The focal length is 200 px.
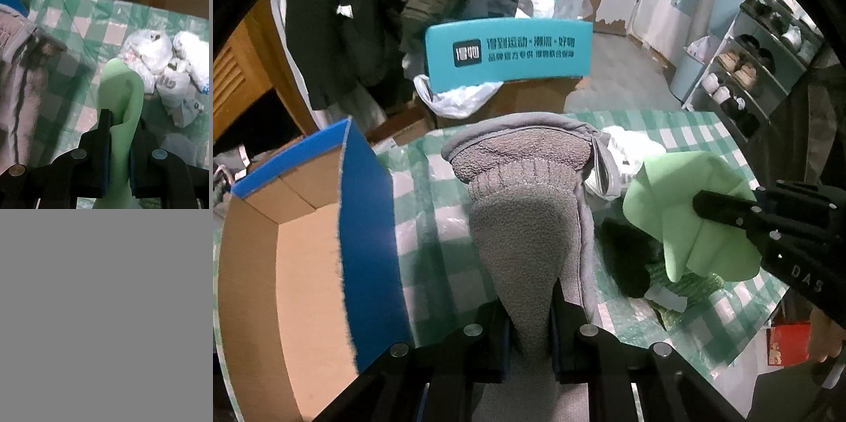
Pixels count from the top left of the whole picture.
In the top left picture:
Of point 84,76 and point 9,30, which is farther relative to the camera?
point 84,76

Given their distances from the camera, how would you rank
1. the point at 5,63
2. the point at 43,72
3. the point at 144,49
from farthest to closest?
the point at 144,49, the point at 43,72, the point at 5,63

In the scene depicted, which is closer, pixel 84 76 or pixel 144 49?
pixel 144 49

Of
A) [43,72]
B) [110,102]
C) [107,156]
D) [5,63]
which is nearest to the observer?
[107,156]

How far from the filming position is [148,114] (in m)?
0.256

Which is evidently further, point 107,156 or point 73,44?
point 73,44

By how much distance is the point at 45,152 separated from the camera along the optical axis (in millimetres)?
255

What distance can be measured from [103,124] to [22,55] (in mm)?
88

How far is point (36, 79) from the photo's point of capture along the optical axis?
162mm

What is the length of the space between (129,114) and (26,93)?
9.9 cm

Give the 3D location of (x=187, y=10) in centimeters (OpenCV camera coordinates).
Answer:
(24.2, -26.7, 49.8)

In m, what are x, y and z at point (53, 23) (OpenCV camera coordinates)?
(-0.084, -0.128, 0.296)

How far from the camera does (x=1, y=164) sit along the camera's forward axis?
0.570 feet

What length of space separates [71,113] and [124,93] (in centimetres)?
16.1

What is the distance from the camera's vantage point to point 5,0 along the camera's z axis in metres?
0.258

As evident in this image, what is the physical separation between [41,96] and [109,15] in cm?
18.4

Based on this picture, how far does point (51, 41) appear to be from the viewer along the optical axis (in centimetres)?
14.7

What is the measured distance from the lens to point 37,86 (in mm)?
167

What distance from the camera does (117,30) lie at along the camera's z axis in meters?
0.284

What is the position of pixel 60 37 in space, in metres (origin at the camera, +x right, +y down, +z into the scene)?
(-0.070, -0.102, 0.292)

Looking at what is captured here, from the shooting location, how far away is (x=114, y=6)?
28.6 cm

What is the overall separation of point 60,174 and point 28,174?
0.046 feet

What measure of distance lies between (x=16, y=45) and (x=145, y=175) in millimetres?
117
